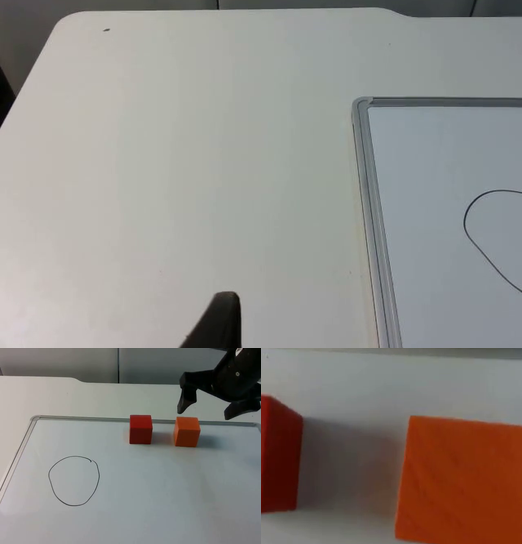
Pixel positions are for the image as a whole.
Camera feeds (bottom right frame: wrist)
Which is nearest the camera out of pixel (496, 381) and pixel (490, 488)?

pixel (490, 488)

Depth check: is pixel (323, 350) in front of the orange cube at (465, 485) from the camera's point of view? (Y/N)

N

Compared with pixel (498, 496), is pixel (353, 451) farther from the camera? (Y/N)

Y

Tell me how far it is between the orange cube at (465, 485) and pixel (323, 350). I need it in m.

0.117

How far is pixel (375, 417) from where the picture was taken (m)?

0.237

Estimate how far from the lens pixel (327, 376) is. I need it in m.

0.243

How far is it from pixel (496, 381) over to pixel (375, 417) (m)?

0.063

